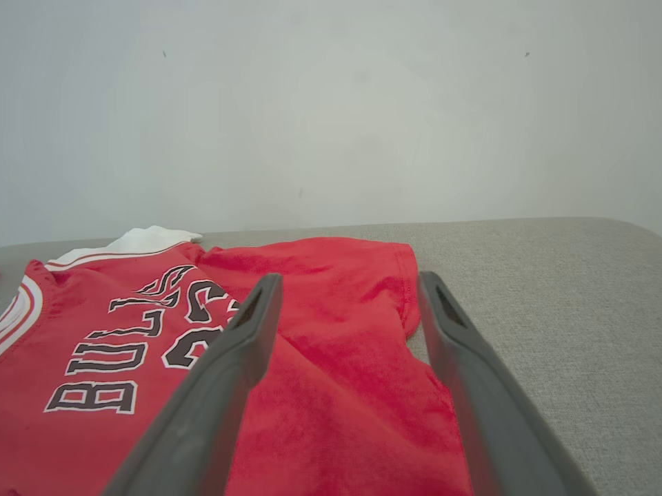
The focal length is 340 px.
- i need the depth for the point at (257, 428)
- About 198 millimeters.
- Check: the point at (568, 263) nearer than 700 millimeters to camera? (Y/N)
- Y.
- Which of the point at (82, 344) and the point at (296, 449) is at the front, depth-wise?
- The point at (296, 449).
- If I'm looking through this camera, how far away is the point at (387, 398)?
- About 199 millimeters.
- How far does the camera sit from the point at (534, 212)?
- About 602 millimeters.
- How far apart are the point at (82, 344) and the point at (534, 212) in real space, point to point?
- About 673 millimeters.
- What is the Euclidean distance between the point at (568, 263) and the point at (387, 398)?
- About 252 millimeters.
